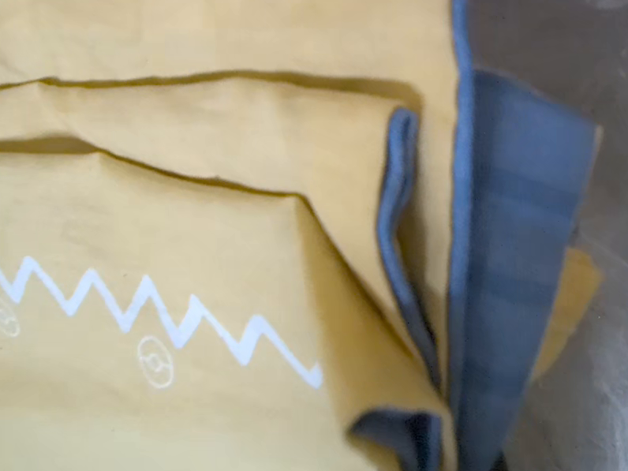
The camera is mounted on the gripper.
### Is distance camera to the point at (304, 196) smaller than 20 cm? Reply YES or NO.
YES

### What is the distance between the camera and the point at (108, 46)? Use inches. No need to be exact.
About 5 in from the camera.

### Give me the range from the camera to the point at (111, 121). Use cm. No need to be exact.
About 12 cm from the camera.

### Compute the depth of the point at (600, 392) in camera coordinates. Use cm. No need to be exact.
Estimated at 20 cm.

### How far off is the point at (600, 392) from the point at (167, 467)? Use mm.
About 151 mm, straight-line.

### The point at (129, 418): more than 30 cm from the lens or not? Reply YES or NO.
NO

